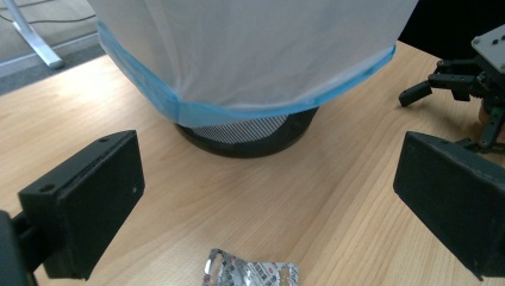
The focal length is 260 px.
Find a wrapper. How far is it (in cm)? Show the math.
Location: (250, 274)
Edge pixels: (205, 267), (297, 267)
Size in pixels = 297 - 205 = 92 px
Real size ≈ 7.0 cm
Depth = focal length · real size / size in pixels = 260 · 7.0 / 92 = 19.8 cm
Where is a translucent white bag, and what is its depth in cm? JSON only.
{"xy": [256, 54], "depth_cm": 14.4}
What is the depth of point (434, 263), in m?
0.234
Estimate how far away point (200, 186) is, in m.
0.262
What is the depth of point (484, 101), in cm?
30.1
